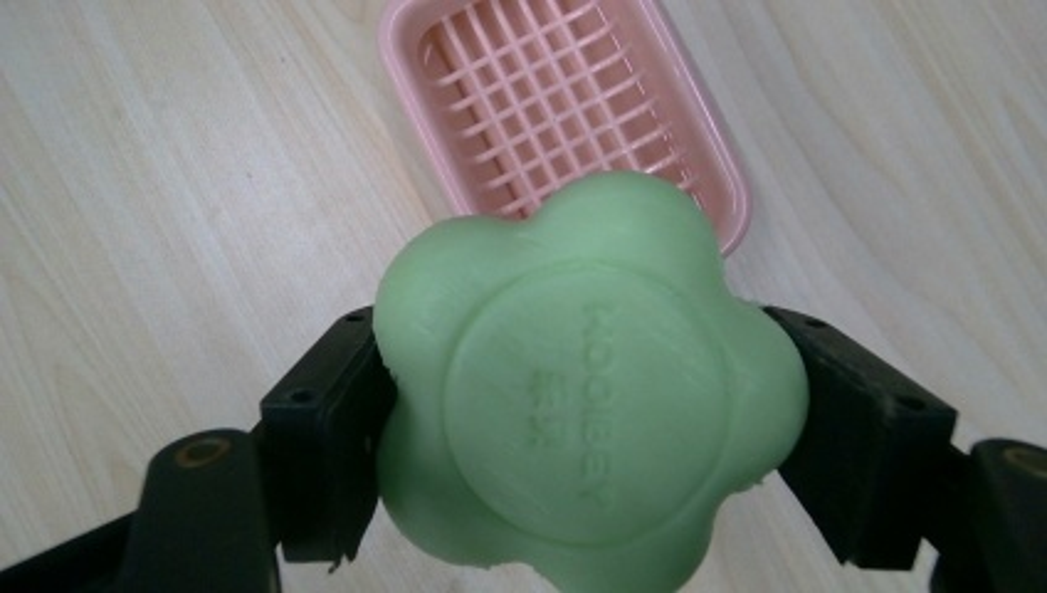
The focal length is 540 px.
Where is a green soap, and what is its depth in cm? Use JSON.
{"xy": [601, 406], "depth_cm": 6.9}
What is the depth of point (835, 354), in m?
0.078
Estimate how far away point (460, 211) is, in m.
0.169
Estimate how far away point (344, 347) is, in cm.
7.8
